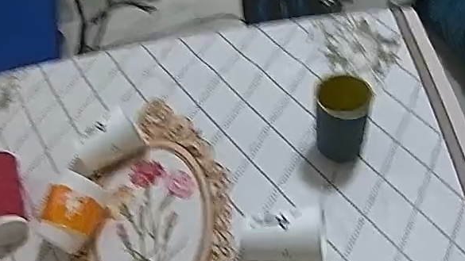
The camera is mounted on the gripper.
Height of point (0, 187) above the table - 0.064 metres.
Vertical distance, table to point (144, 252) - 0.000 metres.
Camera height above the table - 0.538 metres.
